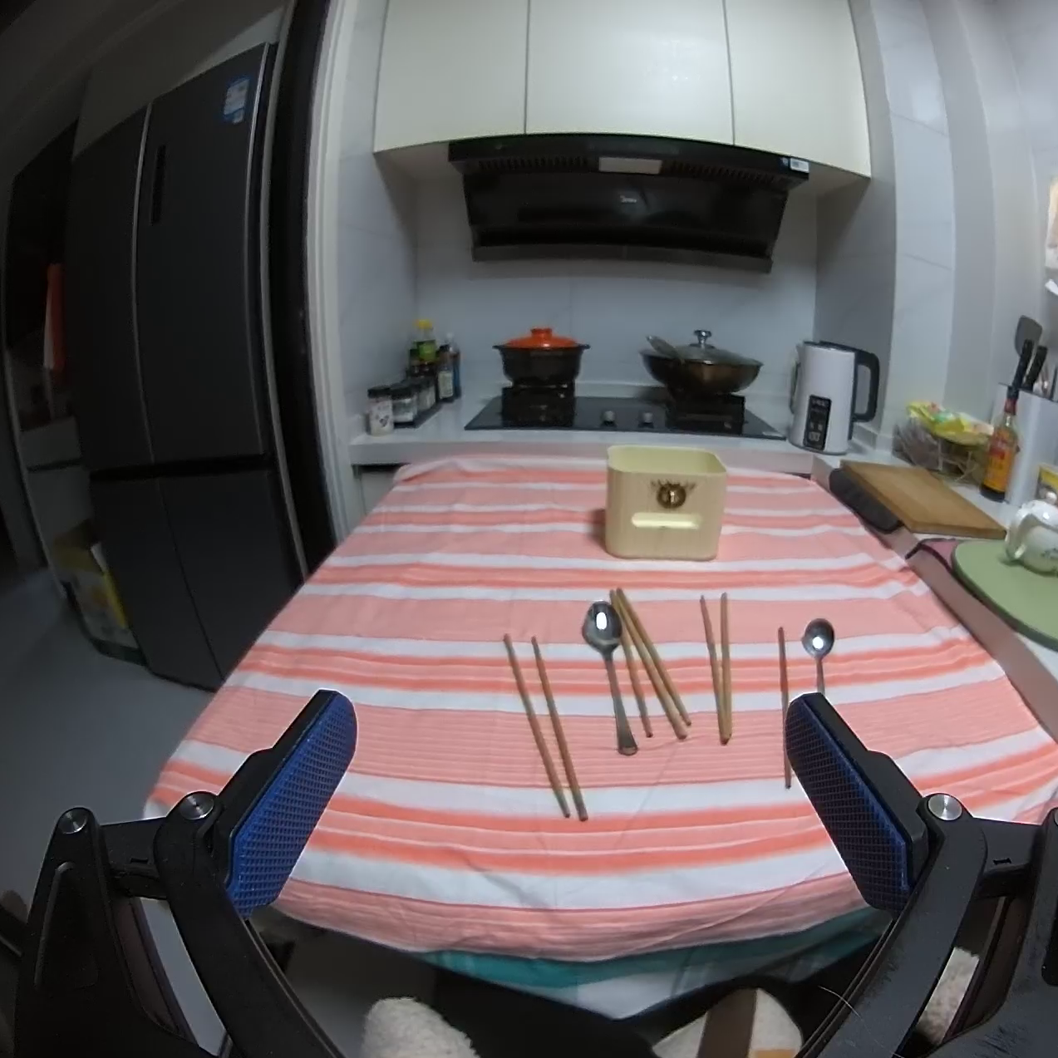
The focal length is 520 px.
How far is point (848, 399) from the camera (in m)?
0.97
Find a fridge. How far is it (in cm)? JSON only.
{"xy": [172, 376], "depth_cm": 93.9}
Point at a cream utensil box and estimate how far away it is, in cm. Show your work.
Position in the image: (666, 493)
Edges: (607, 501), (723, 505)
Span in the image = √((723 − 607)² + (505 − 501)²) = 116 px
Physical span ≈ 15.8 cm
Distance from the camera = focal length × physical span ÷ span in the image = 520 × 15.8 ÷ 116 = 70.8 cm
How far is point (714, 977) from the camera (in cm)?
27.8
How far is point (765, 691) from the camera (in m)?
0.46
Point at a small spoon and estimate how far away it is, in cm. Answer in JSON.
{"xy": [602, 628], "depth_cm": 53.1}
